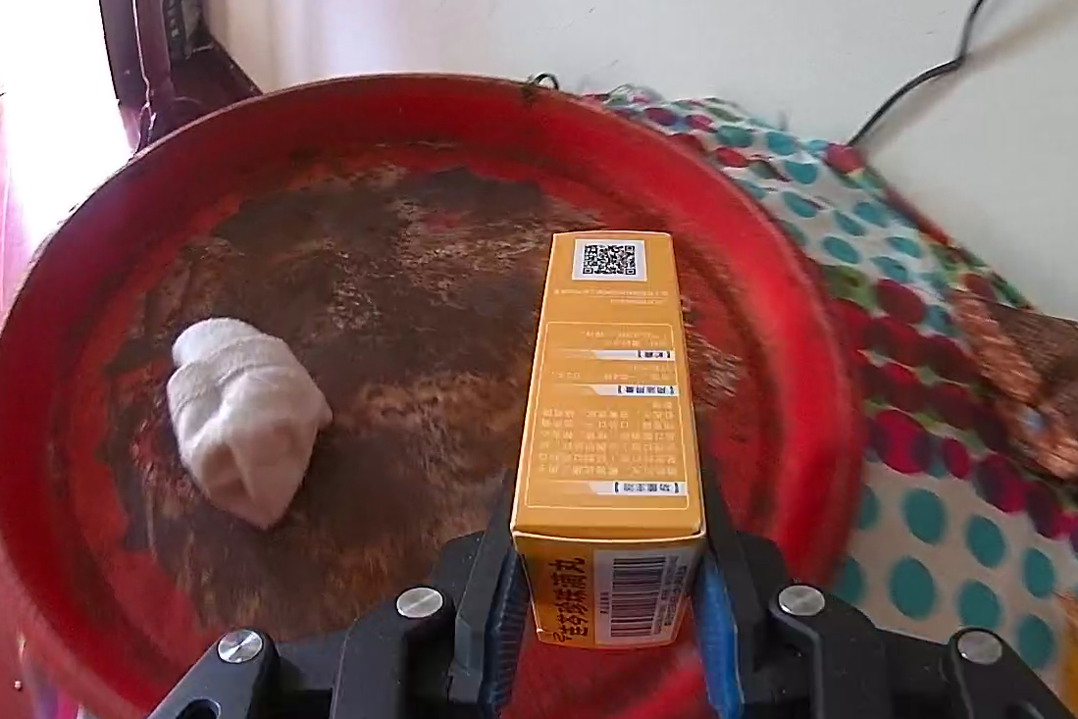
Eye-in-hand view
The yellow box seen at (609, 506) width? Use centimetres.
approximately 3 centimetres
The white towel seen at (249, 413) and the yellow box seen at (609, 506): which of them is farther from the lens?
the white towel
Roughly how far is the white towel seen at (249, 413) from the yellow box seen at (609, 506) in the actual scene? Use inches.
approximately 4 inches
